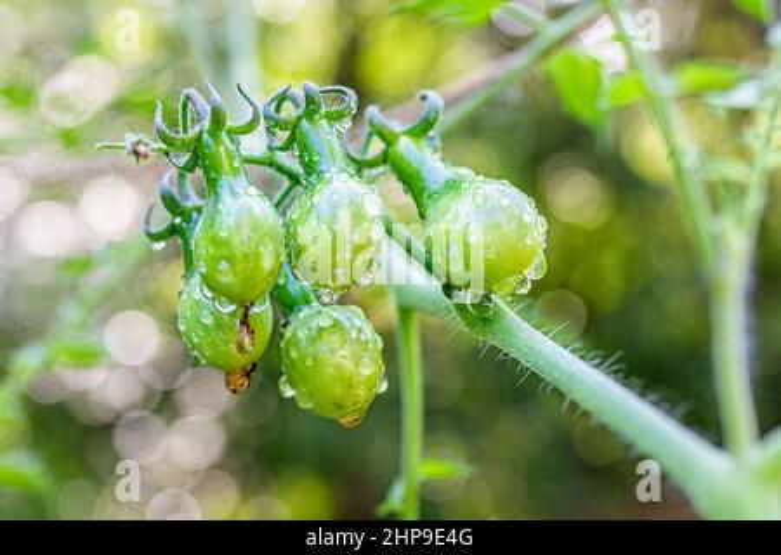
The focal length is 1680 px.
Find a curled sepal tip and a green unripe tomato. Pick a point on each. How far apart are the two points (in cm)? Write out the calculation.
Curled sepal tip: pixel (250, 120), depth ≈ 33.0 cm
Green unripe tomato: pixel (335, 235), depth ≈ 31.2 cm
Difference across the image ≈ 2.9 cm
Depth difference = 33.0 - 31.2 = 1.8 cm
Straight-line distance = √(difference across the image² + depth difference²) = √(2.9² + 1.8²) = 3.4 cm
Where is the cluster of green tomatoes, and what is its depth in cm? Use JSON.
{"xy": [320, 238], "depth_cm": 31.3}
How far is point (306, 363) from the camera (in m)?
0.331
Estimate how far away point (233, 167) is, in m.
0.328
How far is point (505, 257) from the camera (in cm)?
31.5
